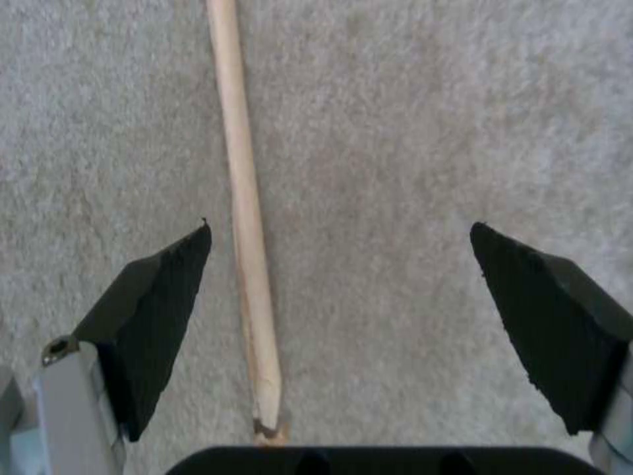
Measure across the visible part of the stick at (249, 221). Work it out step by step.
True span ≈ 1.7 cm
Opposite edges: (233, 223), (262, 220)
Apparent span = √((262 − 233)² + (223 − 220)²) = 29 px
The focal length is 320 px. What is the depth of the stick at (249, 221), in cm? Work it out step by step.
Depth = focal length × true span ÷ apparent span = 320 × 1.7 ÷ 29 = 18.8 cm
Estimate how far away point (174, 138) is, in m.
0.19
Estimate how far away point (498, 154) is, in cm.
20.7
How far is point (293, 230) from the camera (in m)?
0.19
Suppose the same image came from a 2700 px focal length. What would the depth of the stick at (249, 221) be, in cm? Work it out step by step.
Depth = focal length × true span ÷ apparent span = 2700 × 1.7 ÷ 29 = 158.3 cm
